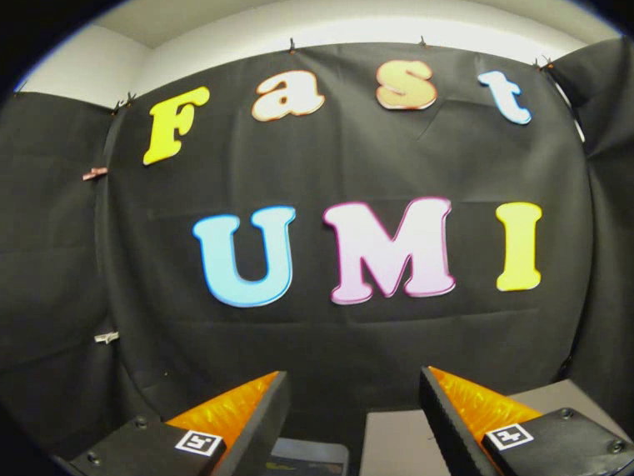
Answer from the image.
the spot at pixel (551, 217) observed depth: 55 centimetres
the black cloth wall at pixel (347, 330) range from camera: 64 centimetres
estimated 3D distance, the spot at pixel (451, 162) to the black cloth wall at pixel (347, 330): 56 centimetres
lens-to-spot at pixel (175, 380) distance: 73 centimetres
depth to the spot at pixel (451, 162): 60 centimetres
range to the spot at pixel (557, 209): 54 centimetres
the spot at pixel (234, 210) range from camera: 70 centimetres
